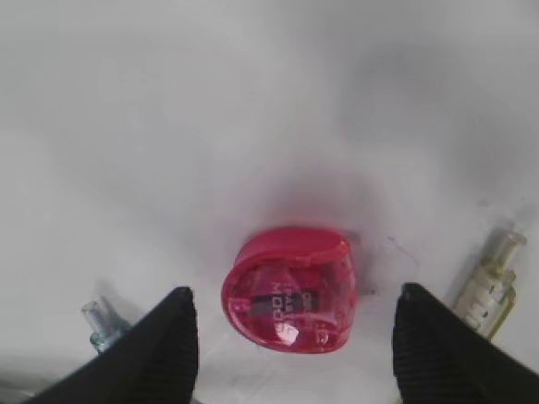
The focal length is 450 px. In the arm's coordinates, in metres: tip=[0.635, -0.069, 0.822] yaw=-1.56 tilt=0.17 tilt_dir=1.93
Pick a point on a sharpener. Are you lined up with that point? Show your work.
Sharpener: pixel (291, 290)
Going straight down, the gripper lands at: (299, 273)
Offset right in the picture ≈ -0.002 m
Offset up in the picture ≈ -0.006 m
Picture right, in the arm's axes = (cos(yaw), sin(yaw)) = (cos(-1.56), sin(-1.56)) = (0.011, -1.000)
Picture up, in the arm's axes = (-sin(yaw), cos(yaw)) = (1.000, 0.011)
Move = offset right × picture right + offset up × picture up = -0.002 × (0.011, -1.000) + (-0.006) × (1.000, 0.011) = (-0.006, 0.002) m
Goal = tip + move = (0.635, -0.069) + (-0.006, 0.002) = (0.629, -0.067) m
Length of the move = √((-0.006)² + 0.002²) = 0.006 m
Lined up (within 0.02 m)? 0.006 < 0.02, so yes
